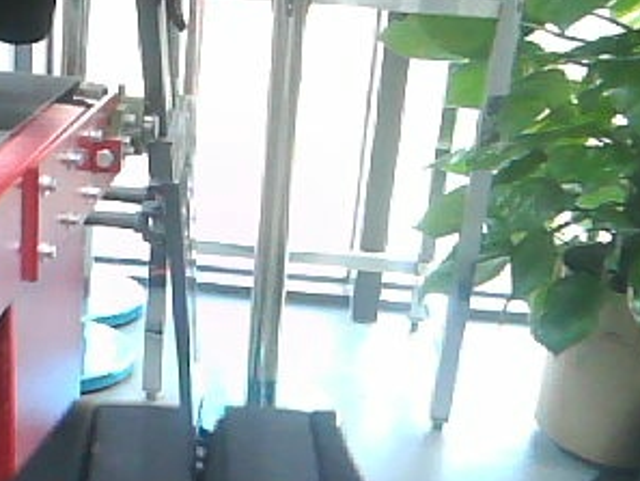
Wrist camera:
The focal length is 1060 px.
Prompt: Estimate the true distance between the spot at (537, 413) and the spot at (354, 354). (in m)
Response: 0.44

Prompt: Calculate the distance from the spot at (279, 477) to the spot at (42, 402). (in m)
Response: 0.81

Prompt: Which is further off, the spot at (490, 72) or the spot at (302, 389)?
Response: spot at (302, 389)

